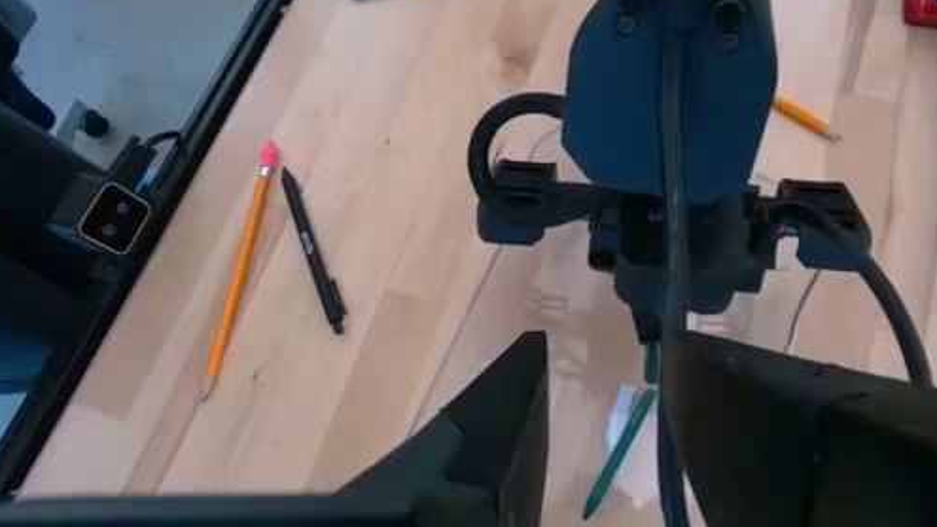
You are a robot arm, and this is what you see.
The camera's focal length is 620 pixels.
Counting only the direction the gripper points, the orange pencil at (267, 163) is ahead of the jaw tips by 379 millimeters.
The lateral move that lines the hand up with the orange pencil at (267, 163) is 236 millimeters left.
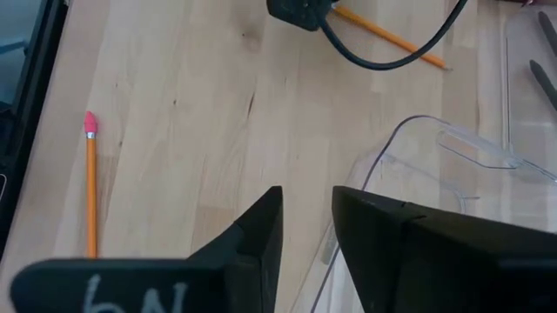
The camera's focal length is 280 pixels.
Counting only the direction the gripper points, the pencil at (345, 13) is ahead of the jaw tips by 309 millimeters.
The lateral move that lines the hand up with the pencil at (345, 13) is 75 millimeters right.
